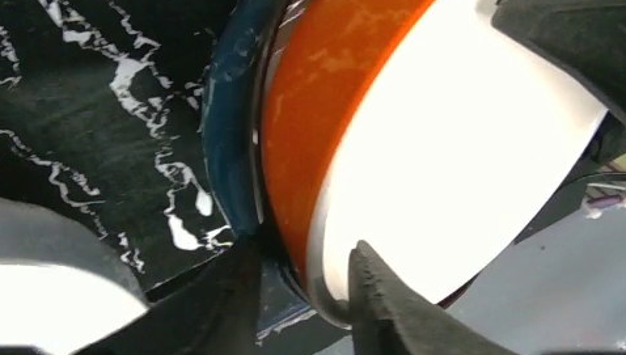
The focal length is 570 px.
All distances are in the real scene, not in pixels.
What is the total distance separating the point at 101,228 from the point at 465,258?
0.143m

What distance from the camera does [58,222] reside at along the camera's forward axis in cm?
16.9

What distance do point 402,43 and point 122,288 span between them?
11.0 centimetres

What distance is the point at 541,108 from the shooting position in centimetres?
19.1

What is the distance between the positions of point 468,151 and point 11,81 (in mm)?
150

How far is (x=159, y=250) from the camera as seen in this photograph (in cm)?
25.2

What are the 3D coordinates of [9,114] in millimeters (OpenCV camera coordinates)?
(-99, -21, 184)

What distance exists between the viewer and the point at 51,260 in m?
0.149

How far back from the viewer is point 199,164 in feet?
0.765

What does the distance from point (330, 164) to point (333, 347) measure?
0.291m

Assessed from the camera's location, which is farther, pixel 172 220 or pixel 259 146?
pixel 172 220

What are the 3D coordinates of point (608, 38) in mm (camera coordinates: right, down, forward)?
(77, -36, 147)

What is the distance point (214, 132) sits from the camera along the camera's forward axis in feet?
0.497

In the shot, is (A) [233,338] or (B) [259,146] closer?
(A) [233,338]

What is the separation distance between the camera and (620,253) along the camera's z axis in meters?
0.530

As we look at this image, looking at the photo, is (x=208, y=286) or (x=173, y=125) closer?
(x=208, y=286)

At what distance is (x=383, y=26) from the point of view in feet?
0.359
